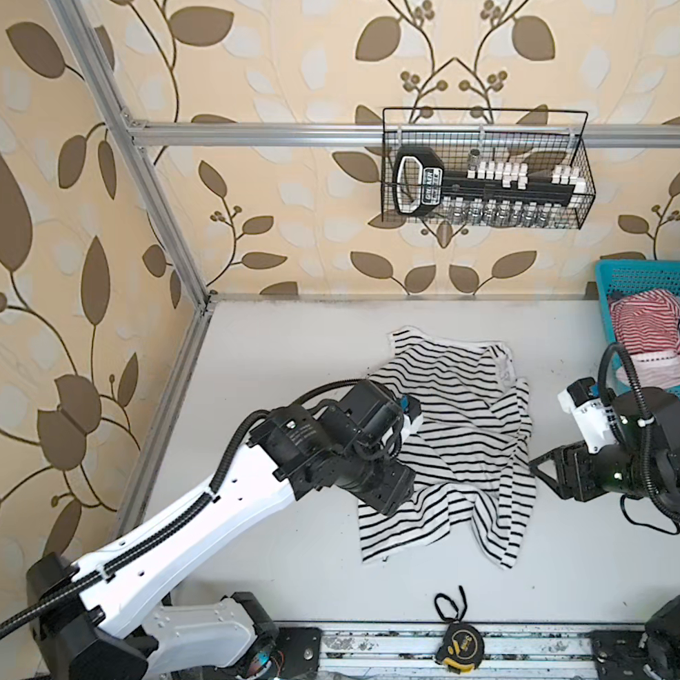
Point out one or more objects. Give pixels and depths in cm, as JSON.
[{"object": "red white striped tank top", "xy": [646, 323], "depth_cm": 107.3}, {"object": "black white tool set", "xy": [486, 193], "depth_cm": 84.9}]
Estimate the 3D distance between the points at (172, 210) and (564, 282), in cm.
90.7
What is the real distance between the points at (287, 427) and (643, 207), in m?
0.917
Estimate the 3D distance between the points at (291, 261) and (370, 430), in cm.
72.1
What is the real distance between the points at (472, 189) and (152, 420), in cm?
80.7
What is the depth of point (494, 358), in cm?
110.9
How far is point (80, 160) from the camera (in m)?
0.846
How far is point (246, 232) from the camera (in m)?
1.126
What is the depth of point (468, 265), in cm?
120.4
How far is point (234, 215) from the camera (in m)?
1.091
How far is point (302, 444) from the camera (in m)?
0.491
